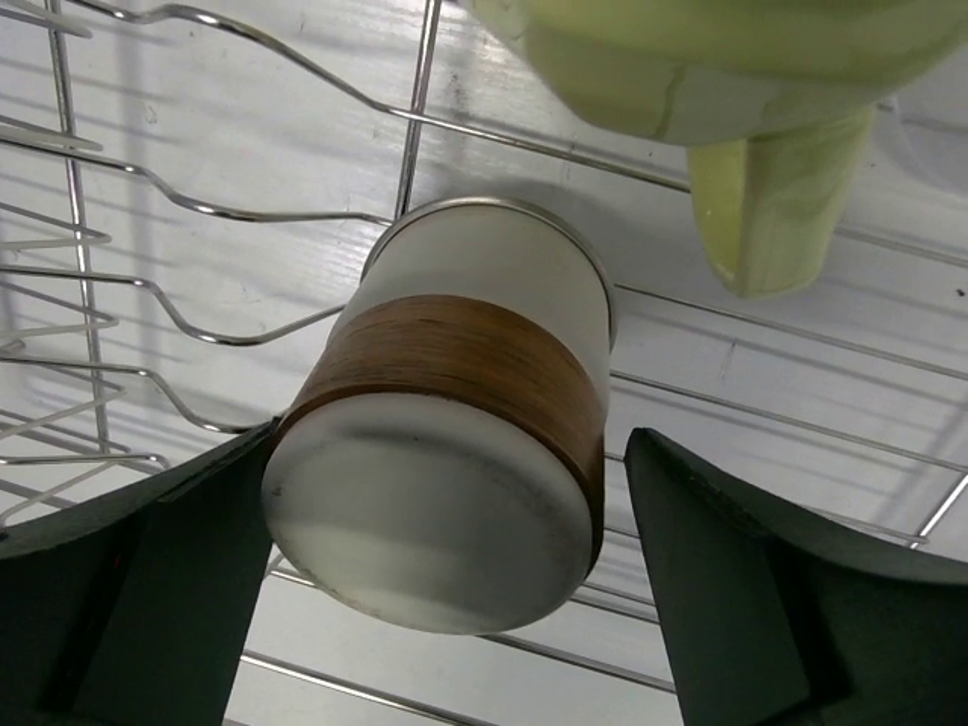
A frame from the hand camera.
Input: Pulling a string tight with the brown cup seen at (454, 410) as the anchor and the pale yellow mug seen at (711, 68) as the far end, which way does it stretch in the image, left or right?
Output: right
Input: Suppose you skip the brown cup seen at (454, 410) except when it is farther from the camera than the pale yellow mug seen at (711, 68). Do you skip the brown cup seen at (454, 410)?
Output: no
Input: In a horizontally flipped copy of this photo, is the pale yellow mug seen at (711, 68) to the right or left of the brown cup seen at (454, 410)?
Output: left
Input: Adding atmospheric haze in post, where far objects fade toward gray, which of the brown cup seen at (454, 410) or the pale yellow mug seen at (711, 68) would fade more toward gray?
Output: the brown cup
